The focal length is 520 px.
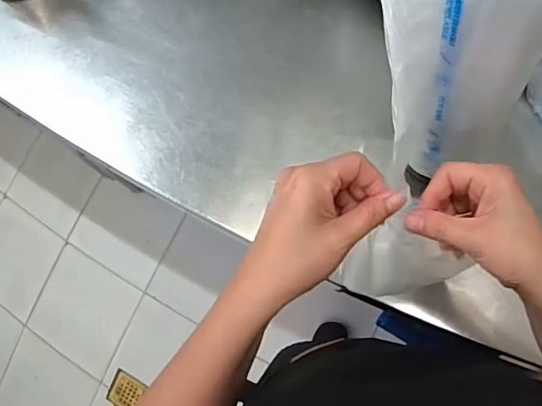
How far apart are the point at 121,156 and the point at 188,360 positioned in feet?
1.013

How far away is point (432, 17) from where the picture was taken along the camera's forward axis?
0.293m

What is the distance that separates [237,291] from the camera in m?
0.328

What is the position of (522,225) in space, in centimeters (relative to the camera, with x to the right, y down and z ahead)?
(16.1, 1.7, 30.5)

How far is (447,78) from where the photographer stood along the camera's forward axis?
332 millimetres

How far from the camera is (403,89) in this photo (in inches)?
14.51

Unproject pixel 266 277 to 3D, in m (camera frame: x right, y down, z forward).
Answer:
(-0.003, 0.047, 0.320)

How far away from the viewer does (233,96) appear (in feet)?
1.896

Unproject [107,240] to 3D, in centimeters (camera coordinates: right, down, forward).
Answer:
(-47.3, 11.6, 143.4)

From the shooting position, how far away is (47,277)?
1429 mm

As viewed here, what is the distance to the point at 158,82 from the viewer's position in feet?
1.961

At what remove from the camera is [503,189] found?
12.20 inches

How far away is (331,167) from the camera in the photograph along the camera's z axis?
1.048 ft
